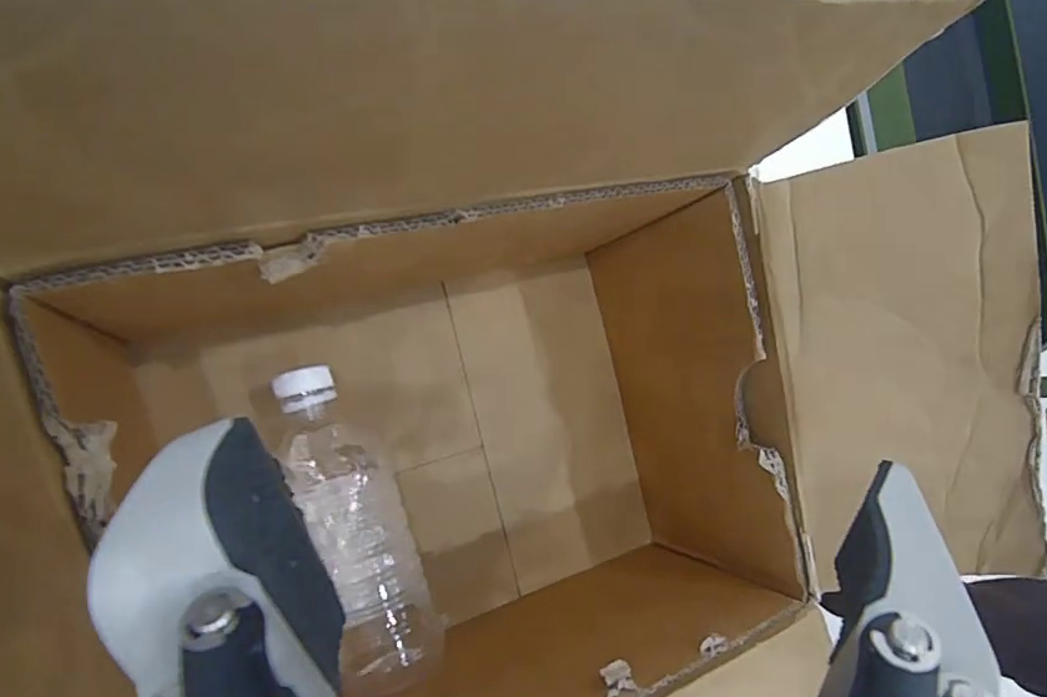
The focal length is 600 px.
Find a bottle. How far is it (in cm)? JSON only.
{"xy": [351, 533], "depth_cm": 32.6}
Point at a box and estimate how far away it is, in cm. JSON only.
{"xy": [597, 375], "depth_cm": 43.8}
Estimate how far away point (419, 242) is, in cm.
25.0
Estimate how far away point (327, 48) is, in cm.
11.5
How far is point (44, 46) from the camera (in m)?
0.091
